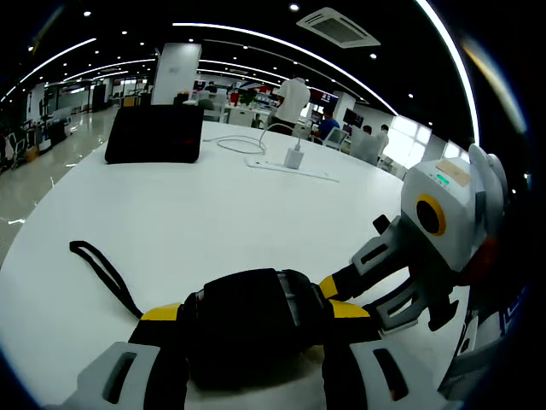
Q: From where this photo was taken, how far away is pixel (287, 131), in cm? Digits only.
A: 290.3
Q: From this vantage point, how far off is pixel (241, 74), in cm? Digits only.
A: 497.7
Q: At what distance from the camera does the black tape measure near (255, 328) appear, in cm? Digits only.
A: 6.3
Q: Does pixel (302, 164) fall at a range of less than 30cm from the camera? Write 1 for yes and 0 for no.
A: 0
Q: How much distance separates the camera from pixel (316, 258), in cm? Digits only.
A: 22.5
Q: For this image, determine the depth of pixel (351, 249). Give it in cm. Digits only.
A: 25.9
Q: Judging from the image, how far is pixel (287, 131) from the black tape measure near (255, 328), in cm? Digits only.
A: 326.1
